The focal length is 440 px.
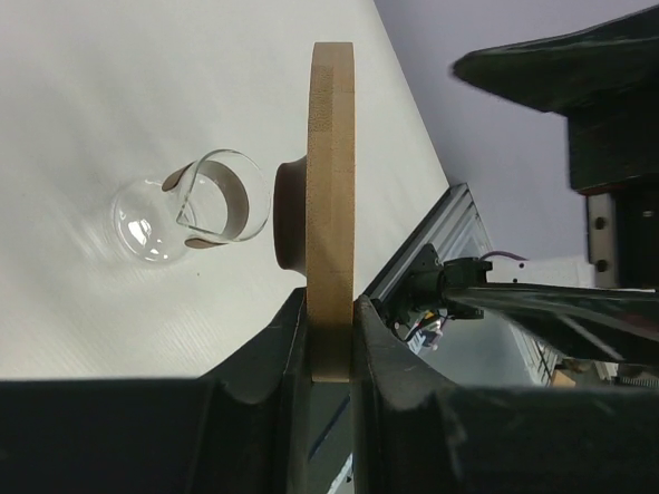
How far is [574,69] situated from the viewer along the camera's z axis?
0.172m

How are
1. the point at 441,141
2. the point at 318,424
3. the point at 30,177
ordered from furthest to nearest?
the point at 441,141 → the point at 318,424 → the point at 30,177

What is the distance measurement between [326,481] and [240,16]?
0.586 metres

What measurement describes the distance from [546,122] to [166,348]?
0.719 meters

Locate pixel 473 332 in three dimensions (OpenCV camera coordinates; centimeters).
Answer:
(28.5, 17.0, 86.2)

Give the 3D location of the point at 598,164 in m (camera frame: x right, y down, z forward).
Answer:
(0.123, -0.038, 0.198)

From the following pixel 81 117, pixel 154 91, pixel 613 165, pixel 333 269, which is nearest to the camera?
pixel 333 269

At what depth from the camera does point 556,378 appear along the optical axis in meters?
1.080

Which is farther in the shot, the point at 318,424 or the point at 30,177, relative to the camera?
the point at 318,424

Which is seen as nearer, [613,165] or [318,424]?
[613,165]

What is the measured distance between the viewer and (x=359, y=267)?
640 mm

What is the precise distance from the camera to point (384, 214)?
0.701m

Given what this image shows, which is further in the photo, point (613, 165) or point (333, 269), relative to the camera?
point (613, 165)

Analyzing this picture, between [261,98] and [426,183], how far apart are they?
382 mm

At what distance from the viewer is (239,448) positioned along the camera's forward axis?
0.049 metres

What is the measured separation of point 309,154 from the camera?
10.6 cm

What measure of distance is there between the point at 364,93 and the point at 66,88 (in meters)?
0.445

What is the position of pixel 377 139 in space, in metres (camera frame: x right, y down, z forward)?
(0.078, -0.175, 0.712)

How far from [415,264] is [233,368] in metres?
0.664

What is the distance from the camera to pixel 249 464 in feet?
0.177

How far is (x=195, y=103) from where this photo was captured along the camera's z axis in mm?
474

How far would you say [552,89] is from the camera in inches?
7.34

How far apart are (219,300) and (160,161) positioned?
15.6 centimetres
